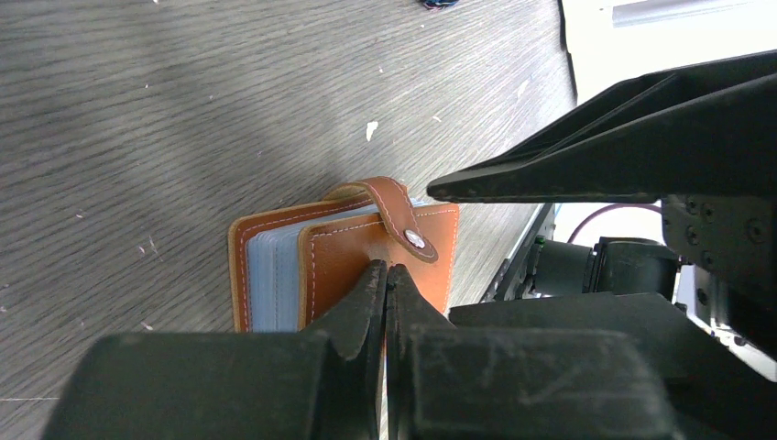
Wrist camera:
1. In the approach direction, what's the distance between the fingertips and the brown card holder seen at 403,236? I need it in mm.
10 mm
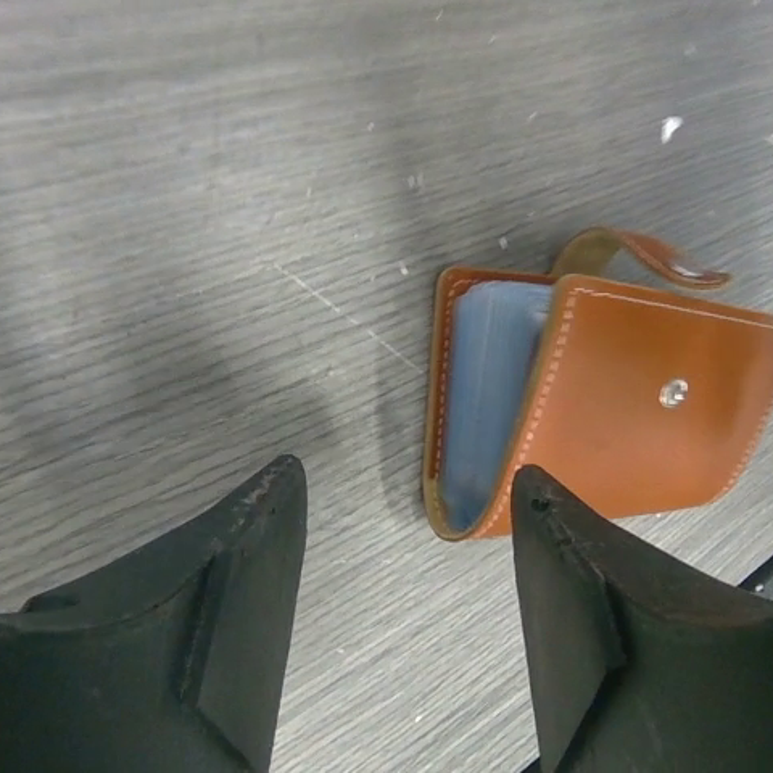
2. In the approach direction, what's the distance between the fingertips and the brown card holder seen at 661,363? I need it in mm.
39 mm
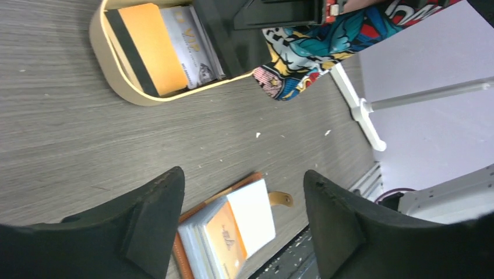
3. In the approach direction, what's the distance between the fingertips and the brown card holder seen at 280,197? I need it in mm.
96 mm
